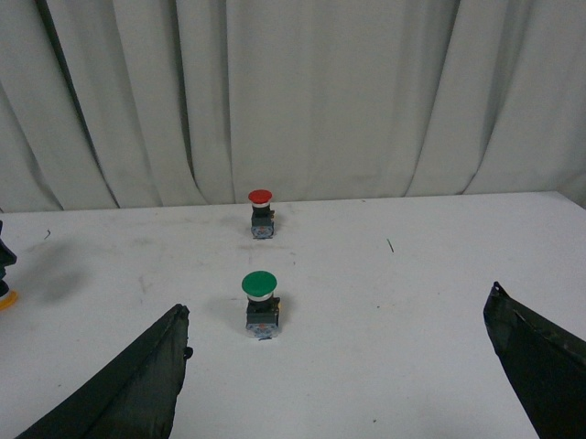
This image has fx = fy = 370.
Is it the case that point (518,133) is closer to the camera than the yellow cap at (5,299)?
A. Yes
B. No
B. No
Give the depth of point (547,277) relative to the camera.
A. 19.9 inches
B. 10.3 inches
A. 19.9 inches
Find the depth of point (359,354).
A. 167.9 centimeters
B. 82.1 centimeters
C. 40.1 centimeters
C. 40.1 centimeters
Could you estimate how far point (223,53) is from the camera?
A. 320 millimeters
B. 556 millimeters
B. 556 millimeters
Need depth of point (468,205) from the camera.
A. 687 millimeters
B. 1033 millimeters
A. 687 millimeters
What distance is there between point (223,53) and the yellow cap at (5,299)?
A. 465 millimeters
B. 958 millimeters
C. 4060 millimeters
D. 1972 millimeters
A. 465 millimeters
